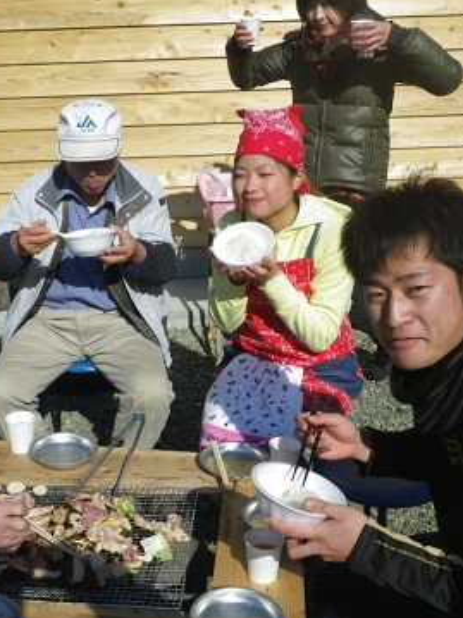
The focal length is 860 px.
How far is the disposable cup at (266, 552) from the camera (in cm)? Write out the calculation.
Endpoints: (263, 525), (263, 585)
True span ≈ 11.3 cm
Apparent span = 585 - 525 = 60 px
Depth = focal length * true span / apparent span = 860 * 11.3 / 60 = 162.0 cm
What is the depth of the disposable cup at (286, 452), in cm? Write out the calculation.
Endpoints: (268, 448), (300, 448)
True span ≈ 7.4 cm
Apparent span = 300 - 268 = 32 px
Depth = focal length * true span / apparent span = 860 * 7.4 / 32 = 198.9 cm
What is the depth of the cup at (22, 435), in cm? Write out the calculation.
Endpoints: (20, 410), (20, 455)
True span ≈ 11.0 cm
Apparent span = 455 - 410 = 45 px
Depth = focal length * true span / apparent span = 860 * 11.0 / 45 = 210.2 cm
